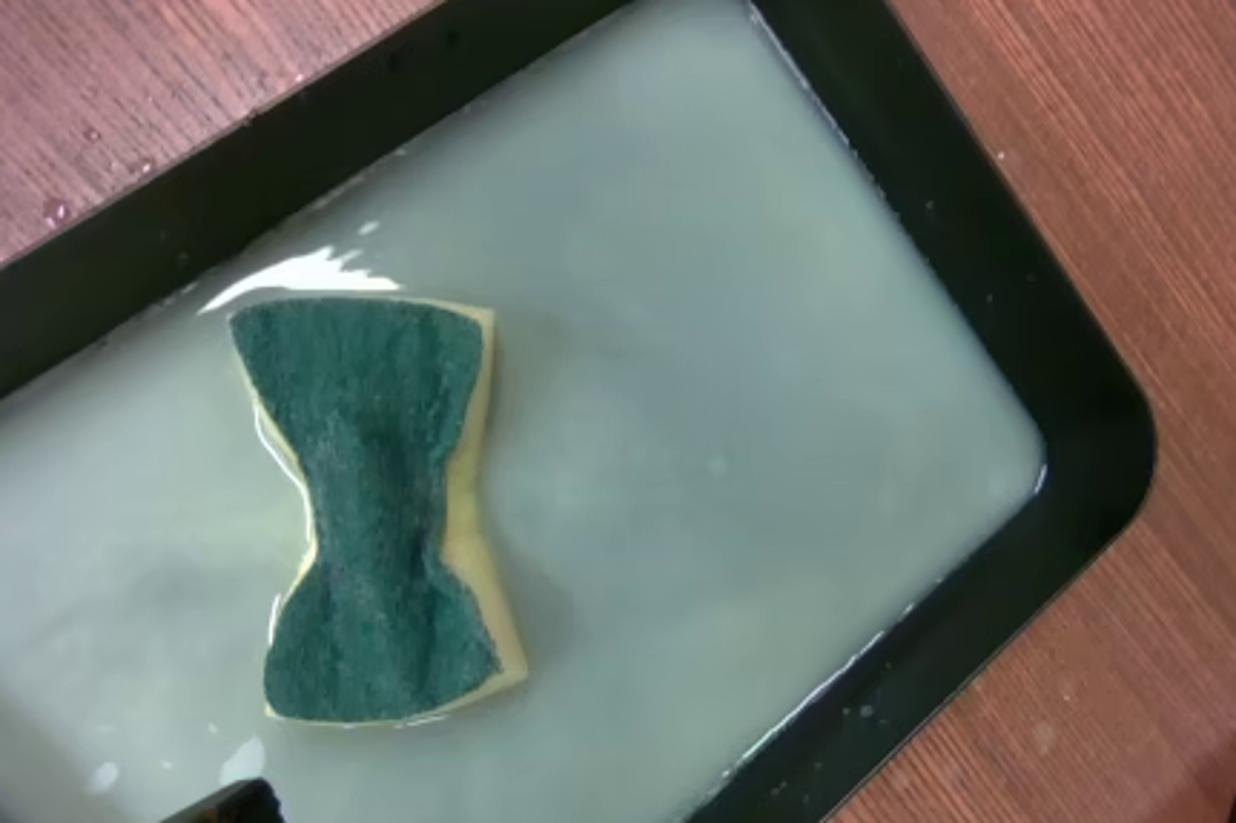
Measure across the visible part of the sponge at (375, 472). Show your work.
Actual size: about 8.7 cm
Endpoints: (359, 299), (398, 721)
Apparent size = sqrt((398 - 359)^2 + (721 - 299)^2) = 424 px
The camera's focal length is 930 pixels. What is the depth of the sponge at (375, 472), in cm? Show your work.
Depth = focal length * actual size / apparent size = 930 * 8.7 / 424 = 19.1 cm
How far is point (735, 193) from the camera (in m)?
0.24
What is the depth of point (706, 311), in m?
0.24
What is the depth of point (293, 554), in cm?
21.2
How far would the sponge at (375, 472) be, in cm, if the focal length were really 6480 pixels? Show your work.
Depth = focal length * actual size / apparent size = 6480 * 8.7 / 424 = 133.0 cm
